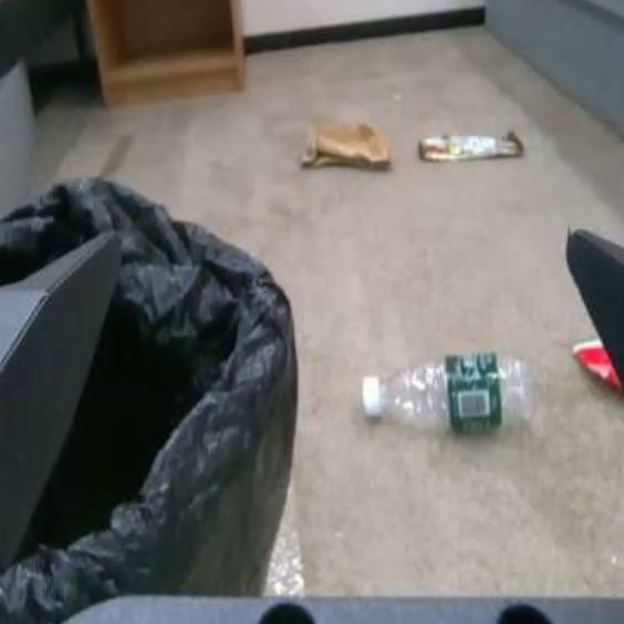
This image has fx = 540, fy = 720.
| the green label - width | 2.1in. |
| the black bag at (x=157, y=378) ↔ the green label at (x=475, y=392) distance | 13.8in. |
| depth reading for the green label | 22.0in. |
